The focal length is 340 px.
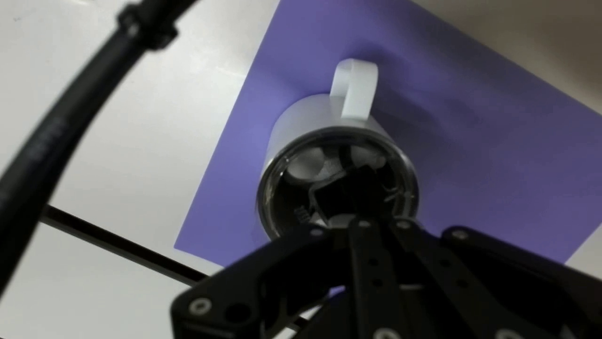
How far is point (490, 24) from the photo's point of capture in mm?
239

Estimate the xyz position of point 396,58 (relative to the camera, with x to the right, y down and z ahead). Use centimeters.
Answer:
(6.7, -8.0, 24.7)

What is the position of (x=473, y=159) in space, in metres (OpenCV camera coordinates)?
(0.138, -0.010, 0.278)

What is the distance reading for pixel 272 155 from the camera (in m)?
0.180

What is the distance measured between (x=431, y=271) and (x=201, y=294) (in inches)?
2.45

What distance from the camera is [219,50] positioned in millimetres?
243

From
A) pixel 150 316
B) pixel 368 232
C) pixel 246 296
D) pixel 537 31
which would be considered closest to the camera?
pixel 246 296

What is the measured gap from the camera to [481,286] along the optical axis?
0.291 ft

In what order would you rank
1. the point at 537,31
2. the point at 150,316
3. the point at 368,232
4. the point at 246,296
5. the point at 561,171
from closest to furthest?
the point at 246,296 < the point at 368,232 < the point at 537,31 < the point at 561,171 < the point at 150,316

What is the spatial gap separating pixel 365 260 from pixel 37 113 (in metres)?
0.280

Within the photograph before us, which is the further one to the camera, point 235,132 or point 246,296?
point 235,132

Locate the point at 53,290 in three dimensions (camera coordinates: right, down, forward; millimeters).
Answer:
(-235, 113, 326)

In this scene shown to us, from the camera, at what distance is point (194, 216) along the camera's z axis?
0.296 m

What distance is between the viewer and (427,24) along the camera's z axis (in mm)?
238

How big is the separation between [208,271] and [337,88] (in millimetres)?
204

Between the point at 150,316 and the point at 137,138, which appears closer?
the point at 137,138

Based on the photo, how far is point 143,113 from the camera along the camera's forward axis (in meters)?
0.261

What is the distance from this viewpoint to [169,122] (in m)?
0.264

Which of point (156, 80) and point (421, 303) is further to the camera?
point (156, 80)

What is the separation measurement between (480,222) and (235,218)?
0.213 m

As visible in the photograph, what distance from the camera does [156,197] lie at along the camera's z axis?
0.288m

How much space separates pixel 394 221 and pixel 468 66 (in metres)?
0.174

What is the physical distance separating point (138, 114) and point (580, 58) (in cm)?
32.5
